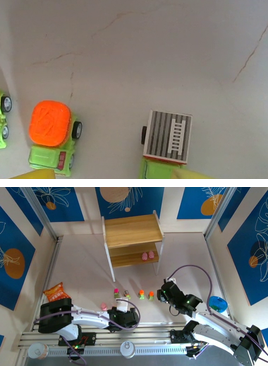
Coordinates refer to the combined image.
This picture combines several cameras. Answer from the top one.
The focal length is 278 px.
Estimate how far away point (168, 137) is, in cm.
16.4
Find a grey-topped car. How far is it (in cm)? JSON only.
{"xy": [167, 143], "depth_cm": 16.3}
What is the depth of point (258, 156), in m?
0.19
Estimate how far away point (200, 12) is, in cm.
22.0
